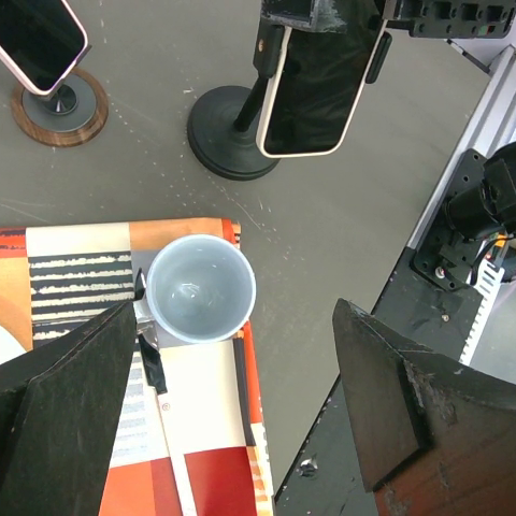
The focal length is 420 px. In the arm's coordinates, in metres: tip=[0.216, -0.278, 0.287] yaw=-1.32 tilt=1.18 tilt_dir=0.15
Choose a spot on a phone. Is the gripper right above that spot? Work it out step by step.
Phone: at (314, 90)
Going straight down, the gripper lands at: (171, 359)
Offset right in the picture ≈ 0.081 m
Offset up in the picture ≈ 0.180 m
Picture right, in the arm's axes = (cos(yaw), sin(yaw)) = (cos(-1.32), sin(-1.32)) = (0.248, -0.969)
Picture up, in the arm's axes = (-sin(yaw), cos(yaw)) = (0.969, 0.248)
Move = offset right * picture right + offset up * picture up = 0.081 * (0.248, -0.969) + 0.180 * (0.969, 0.248) = (0.195, -0.034) m
New position = tip + move = (0.216, -0.278) + (0.195, -0.034) = (0.411, -0.312) m
Distance to move = sqrt(0.195^2 + (-0.034)^2) = 0.198 m
Lined up (within 0.02 m)? 0.198 >= 0.02, so no
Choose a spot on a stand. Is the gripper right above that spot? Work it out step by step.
Stand: at (68, 118)
Going straight down, the gripper lands at: (171, 359)
Offset right in the picture ≈ -0.116 m
Offset up in the picture ≈ 0.233 m
Picture right, in the arm's axes = (cos(yaw), sin(yaw)) = (cos(-1.32), sin(-1.32)) = (0.248, -0.969)
Picture up, in the arm's axes = (-sin(yaw), cos(yaw)) = (0.969, 0.248)
Move = offset right * picture right + offset up * picture up = -0.116 * (0.248, -0.969) + 0.233 * (0.969, 0.248) = (0.197, 0.170) m
New position = tip + move = (0.216, -0.278) + (0.197, 0.170) = (0.413, -0.108) m
Distance to move = sqrt(0.197^2 + 0.170^2) = 0.260 m
Lined up (within 0.02 m)? 0.260 >= 0.02, so no
